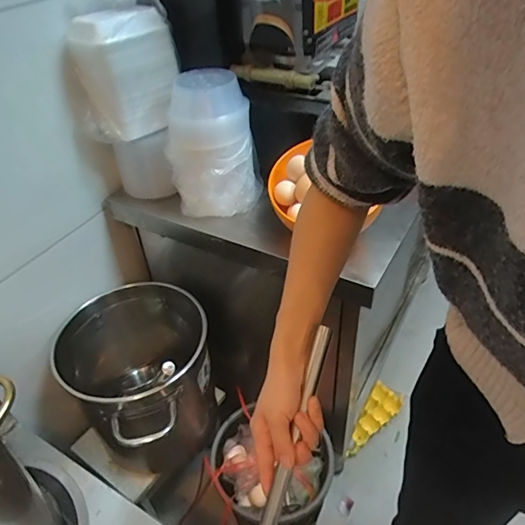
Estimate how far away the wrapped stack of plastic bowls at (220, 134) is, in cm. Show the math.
Endpoints: (198, 69), (223, 217)
Actual size: about 27.9 cm
Apparent size = sqrt((223 - 198)^2 + (217 - 69)^2) = 150 px
Focal length: about 450 px
Distance from the camera = focal length * actual size / apparent size = 450 * 27.9 / 150 = 83.7 cm
